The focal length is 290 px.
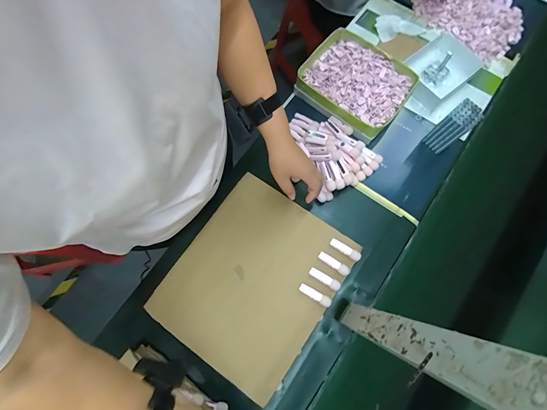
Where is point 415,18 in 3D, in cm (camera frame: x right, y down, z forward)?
(38.0, -50.0, 77.8)

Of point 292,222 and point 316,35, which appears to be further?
point 316,35

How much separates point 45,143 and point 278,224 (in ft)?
1.445

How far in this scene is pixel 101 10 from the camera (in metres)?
0.190

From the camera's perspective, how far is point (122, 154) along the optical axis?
0.808 feet

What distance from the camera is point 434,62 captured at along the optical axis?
70.7 cm

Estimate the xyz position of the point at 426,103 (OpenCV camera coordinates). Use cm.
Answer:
(36.6, -24.1, 69.2)

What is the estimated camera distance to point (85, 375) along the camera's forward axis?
32.1cm

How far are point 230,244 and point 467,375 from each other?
44.6 centimetres

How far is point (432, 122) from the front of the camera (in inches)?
27.49

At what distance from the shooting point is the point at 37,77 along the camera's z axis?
0.179m

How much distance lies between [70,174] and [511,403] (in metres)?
0.331

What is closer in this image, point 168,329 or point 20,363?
point 20,363

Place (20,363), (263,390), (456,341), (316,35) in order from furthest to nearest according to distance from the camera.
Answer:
(316,35) > (263,390) > (20,363) > (456,341)

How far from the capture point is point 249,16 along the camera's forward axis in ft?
1.364

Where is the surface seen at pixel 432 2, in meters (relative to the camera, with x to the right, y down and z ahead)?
(0.426, -0.543, 0.778)

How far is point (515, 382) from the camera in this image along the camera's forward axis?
0.174 meters

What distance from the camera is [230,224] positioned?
0.593 m

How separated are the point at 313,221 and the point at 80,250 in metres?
0.980

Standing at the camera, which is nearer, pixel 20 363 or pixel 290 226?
pixel 20 363

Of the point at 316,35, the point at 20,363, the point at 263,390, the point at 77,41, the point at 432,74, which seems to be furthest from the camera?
the point at 316,35

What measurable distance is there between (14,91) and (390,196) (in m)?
0.637

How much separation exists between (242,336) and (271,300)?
8.5 centimetres
